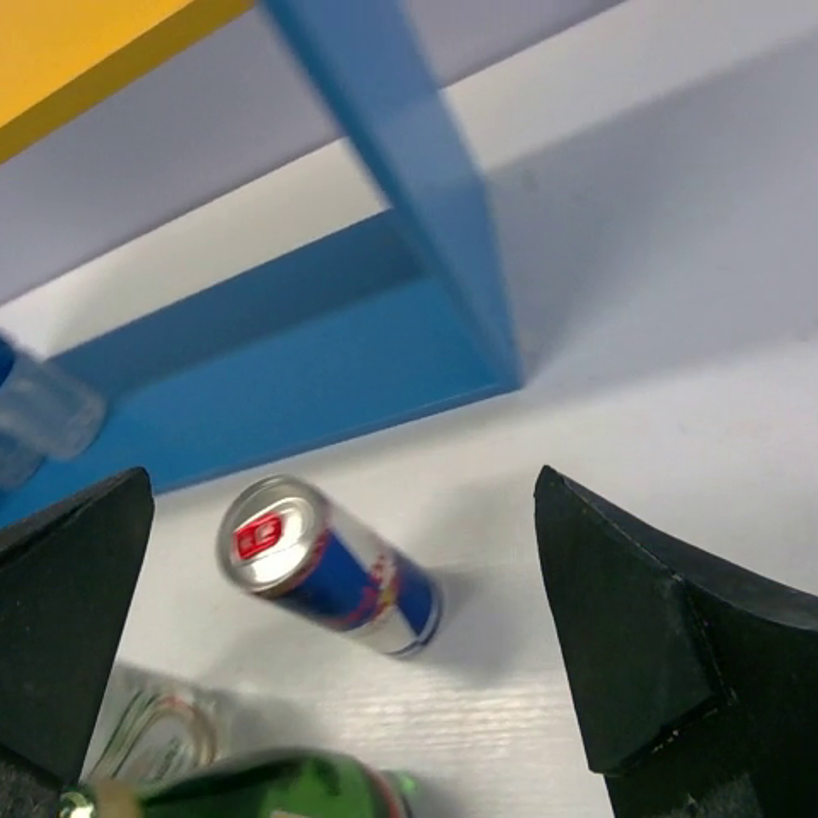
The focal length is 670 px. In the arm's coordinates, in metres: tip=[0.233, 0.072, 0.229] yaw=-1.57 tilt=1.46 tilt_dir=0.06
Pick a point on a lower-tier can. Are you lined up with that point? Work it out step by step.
Lower-tier can: pixel (290, 546)
Where the gripper would land if it went straight down: (590, 674)
Error right in the image ≈ -0.082 m
Error up in the image ≈ 0.034 m
Image right, in the arm's axes = (cos(yaw), sin(yaw)) = (cos(-1.57), sin(-1.57)) = (0.001, -1.000)
Image up, in the arm's axes = (-sin(yaw), cos(yaw)) = (1.000, 0.001)
Move = error right * image right + error up * image up = -0.082 * (0.001, -1.000) + 0.034 * (1.000, 0.001) = (0.034, 0.082) m
Goal = tip + move = (0.233, 0.072) + (0.034, 0.082) = (0.267, 0.154) m
Distance to move = sqrt(0.034^2 + 0.082^2) = 0.089 m
Lined up (within 0.02 m)? 0.089 >= 0.02, so no
